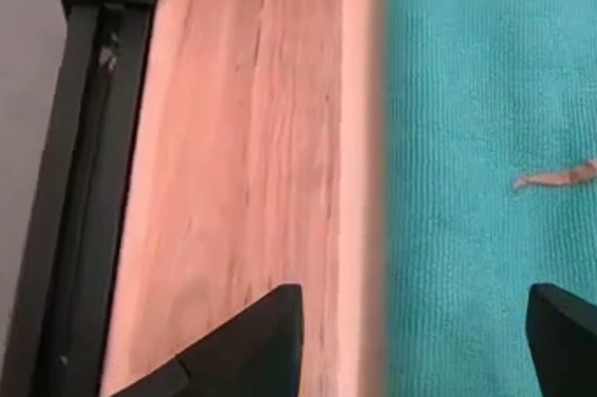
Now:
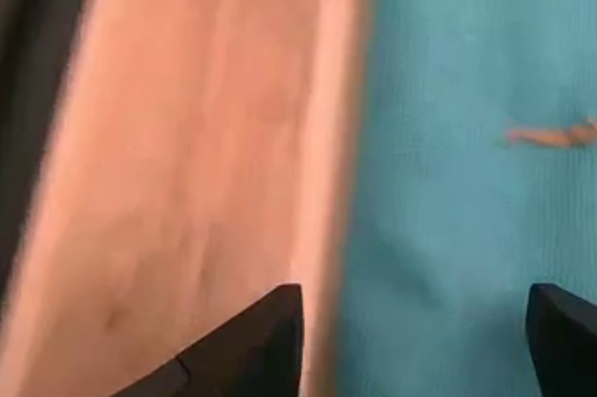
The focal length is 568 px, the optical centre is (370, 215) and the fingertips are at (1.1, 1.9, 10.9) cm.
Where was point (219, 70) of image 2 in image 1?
[259, 149]
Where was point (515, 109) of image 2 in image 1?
[519, 158]
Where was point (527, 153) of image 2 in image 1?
[535, 194]
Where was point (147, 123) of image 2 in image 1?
[203, 200]
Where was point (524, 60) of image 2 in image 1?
[523, 115]
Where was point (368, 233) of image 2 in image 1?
[401, 282]
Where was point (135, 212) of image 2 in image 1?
[201, 280]
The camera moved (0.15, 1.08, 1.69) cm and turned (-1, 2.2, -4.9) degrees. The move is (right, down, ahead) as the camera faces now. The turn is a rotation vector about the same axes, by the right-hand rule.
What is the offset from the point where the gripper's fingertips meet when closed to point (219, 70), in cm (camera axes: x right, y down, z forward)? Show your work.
Match in image 1: (259, 149)
Lens distortion: small
With the camera's turn undone = (259, 149) rotated by (1, -2.2, 4.9) degrees = (242, 128)
Shift in y = 128 - 70 = 58 px
Pixels from centre = 128 - 215 = -87 px
Depth = (focal length * move down - pixels from centre * move ahead) / shift = (568 * 1.08 - (-87) * 1.69) / 58 = (613.44 - (-147.03)) / 58 = 760.47 / 58 = 13.1 cm
Right of the camera = (x - centre x) * depth / focal length = (219 - 370) * 13.1 / 568 = -3.5 cm
Down from the camera = (y - centre y) * depth / focal length = (70 - 215) * 13.1 / 568 = -3.3 cm
From the fingertips = (right, down, depth) - fingertips = (-3.5, -3.3, 13.1) - (1.1, 1.9, 10.9) = (-4.6, -5.2, 2.2) cm
Between the fingers? no
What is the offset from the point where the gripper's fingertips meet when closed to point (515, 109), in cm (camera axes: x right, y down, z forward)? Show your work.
Match in image 1: (519, 158)
Lens distortion: small
With the camera's turn undone = (519, 158) rotated by (1, -2.2, 4.9) degrees = (501, 160)
Shift in y = 160 - 109 = 51 px
Pixels from centre = 160 - 215 = -55 px
Depth = (focal length * move down - pixels from centre * move ahead) / shift = (568 * 1.08 - (-55) * 1.69) / 51 = (613.44 - (-92.95)) / 51 = 706.39 / 51 = 13.9 cm
Right of the camera = (x - centre x) * depth / focal length = (515 - 370) * 13.9 / 568 = 3.5 cm
Down from the camera = (y - centre y) * depth / focal length = (109 - 215) * 13.9 / 568 = -2.6 cm
From the fingertips = (right, down, depth) - fingertips = (3.5, -2.6, 13.9) - (1.1, 1.9, 10.9) = (2.4, -4.5, 3.0) cm
Between the fingers? no
